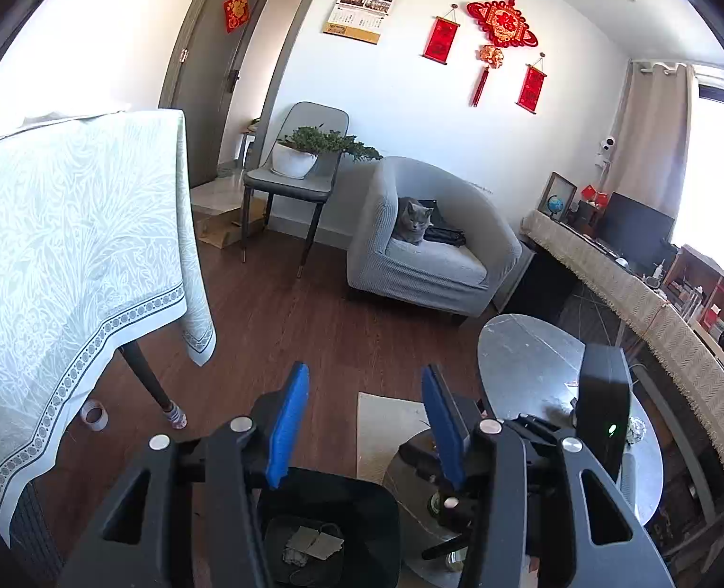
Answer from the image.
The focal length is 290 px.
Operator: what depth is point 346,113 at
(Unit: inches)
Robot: 54.5 inches.
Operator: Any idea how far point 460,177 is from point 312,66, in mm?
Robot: 1099 millimetres.
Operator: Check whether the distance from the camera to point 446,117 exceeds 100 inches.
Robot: Nope.
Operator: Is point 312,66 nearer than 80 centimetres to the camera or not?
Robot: Nope.
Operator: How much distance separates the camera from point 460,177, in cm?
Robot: 157.4 centimetres.
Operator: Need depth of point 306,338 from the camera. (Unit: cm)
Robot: 106.4 centimetres.
